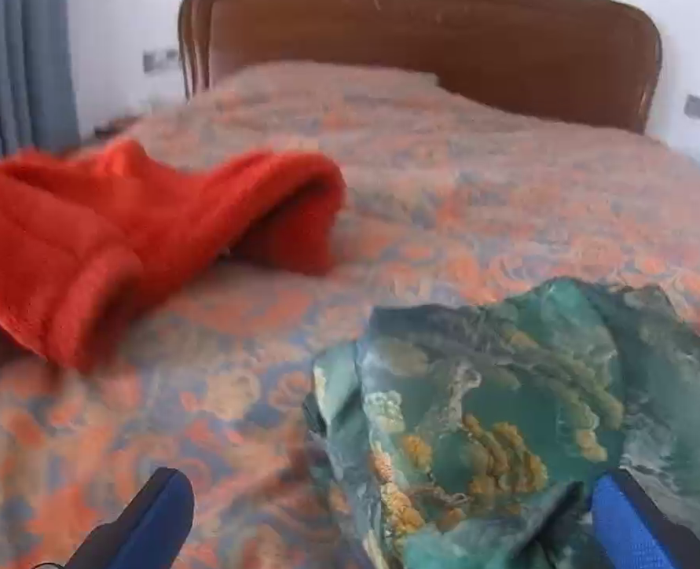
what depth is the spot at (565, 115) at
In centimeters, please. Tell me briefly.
In this image, the depth of the spot at (565, 115) is roughly 160.5 cm.

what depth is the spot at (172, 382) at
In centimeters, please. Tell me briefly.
In this image, the depth of the spot at (172, 382) is roughly 29.4 cm.

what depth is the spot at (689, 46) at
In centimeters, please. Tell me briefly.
In this image, the depth of the spot at (689, 46) is roughly 143.8 cm.

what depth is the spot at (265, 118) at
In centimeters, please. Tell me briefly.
In this image, the depth of the spot at (265, 118) is roughly 119.8 cm.

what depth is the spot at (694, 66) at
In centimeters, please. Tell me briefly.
In this image, the depth of the spot at (694, 66) is roughly 147.2 cm.

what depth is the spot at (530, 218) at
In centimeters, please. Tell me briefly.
In this image, the depth of the spot at (530, 218) is roughly 58.5 cm.

